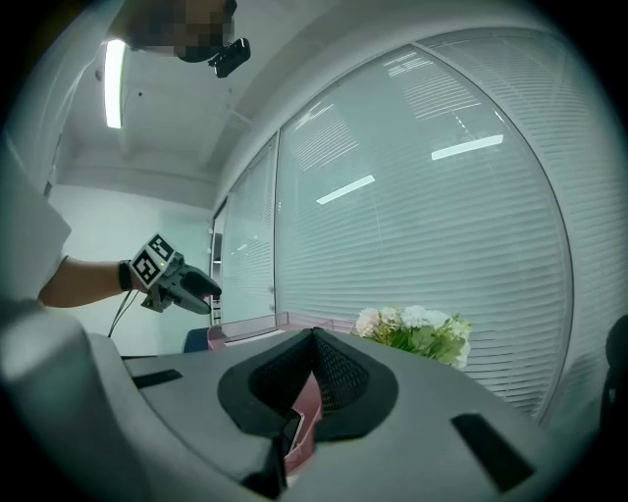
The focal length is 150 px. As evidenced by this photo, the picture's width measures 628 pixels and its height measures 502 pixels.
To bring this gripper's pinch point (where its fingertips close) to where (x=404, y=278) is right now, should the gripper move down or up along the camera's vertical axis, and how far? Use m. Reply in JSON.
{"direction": "down", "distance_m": 0.027}

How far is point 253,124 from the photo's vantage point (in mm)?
1654

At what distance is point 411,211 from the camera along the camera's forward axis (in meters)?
0.372

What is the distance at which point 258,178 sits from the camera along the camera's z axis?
1128 mm

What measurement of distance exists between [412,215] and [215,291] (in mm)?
555

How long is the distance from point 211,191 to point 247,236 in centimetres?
229.3

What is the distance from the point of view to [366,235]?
1.511ft

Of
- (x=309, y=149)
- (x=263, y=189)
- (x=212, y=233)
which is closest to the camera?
(x=309, y=149)

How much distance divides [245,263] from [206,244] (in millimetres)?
1684

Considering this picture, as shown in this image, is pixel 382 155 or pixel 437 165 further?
pixel 382 155

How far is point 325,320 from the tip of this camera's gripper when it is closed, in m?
0.421

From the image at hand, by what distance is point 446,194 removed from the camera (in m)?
0.307

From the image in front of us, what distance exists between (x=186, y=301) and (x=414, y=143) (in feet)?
2.456

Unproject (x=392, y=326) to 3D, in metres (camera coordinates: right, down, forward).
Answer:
(0.160, 0.160, 0.267)

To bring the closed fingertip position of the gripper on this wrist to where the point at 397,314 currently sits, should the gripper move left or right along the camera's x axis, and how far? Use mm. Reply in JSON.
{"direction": "right", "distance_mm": 180}

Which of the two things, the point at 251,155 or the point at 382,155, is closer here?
the point at 382,155

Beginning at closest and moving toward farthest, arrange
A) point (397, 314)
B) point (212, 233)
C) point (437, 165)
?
point (397, 314) < point (437, 165) < point (212, 233)

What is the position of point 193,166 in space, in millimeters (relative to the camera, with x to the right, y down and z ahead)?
(-2396, -1662, 2221)

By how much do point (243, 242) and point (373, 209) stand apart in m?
1.012

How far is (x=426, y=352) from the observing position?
18.2 cm

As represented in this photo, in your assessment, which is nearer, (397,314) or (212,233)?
(397,314)

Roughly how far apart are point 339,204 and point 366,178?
13.8cm

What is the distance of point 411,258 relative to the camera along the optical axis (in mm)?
361

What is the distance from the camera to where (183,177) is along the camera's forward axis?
81.72 inches

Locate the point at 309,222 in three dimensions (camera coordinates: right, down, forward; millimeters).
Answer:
(-22, -123, 646)

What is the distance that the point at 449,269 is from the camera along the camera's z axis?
292mm

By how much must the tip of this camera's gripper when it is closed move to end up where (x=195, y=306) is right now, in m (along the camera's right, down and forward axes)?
(-0.236, 0.063, 0.138)
